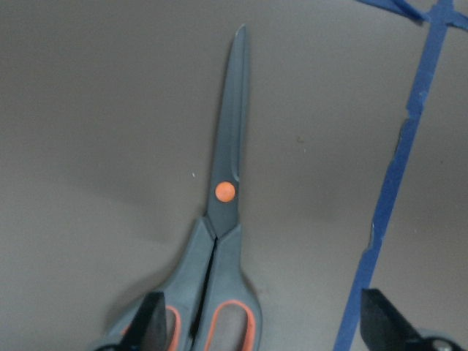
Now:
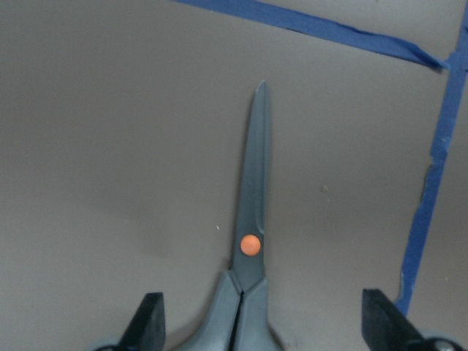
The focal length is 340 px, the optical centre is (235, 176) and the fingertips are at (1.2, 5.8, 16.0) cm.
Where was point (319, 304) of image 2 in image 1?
[291, 252]
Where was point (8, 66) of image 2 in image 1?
out of view
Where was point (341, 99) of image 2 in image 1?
[321, 48]
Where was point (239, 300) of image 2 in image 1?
[213, 245]
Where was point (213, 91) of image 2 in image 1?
[192, 35]
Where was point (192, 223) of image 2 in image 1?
[168, 169]
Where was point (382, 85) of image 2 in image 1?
[363, 35]
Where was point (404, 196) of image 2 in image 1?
[378, 148]
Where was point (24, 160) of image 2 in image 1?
out of view
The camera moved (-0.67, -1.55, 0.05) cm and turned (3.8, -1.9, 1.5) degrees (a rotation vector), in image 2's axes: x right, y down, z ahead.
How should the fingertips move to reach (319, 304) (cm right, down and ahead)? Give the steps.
Match in image 1: (291, 252)
Lens distortion: small
Corrected for the turn = (291, 252) rotated by (-3.8, 1.9, -1.5) degrees = (306, 275)
Disparity in y = 275 - 304 = -29 px
Pixels from centre = 275 - 176 = 99 px
Depth = (focal length · move down - pixels from centre · move ahead) / disparity = (340 · (-1.55) - 99 · 0.05) / (-29) = (-527 - 4.95) / (-29) = -531.95 / (-29) = 18.3 cm
Right of the camera = (x - centre x) · depth / focal length = (319 - 235) · 18.3 / 340 = 4.5 cm
Down from the camera = (y - centre y) · depth / focal length = (304 - 176) · 18.3 / 340 = 6.9 cm
Offset = (right, down, depth) - fingertips = (4.5, 6.9, 18.3) - (1.2, 5.8, 16.0) = (3.3, 1.1, 2.3) cm
Between the fingers? no
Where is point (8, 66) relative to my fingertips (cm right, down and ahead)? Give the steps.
Match in image 1: out of view, so can't triangulate
Depth by eye ≈ 16.5 cm
Right of the camera = (x - centre x) · depth / focal length = (8 - 235) · 16.5 / 340 = -11.0 cm
Down from the camera = (y - centre y) · depth / focal length = (66 - 176) · 16.5 / 340 = -5.3 cm
Offset = (right, down, depth) - fingertips = (-11.0, -5.3, 16.5) - (1.2, 5.8, 16.0) = (-12.2, -11.1, 0.5) cm
Between the fingers? no
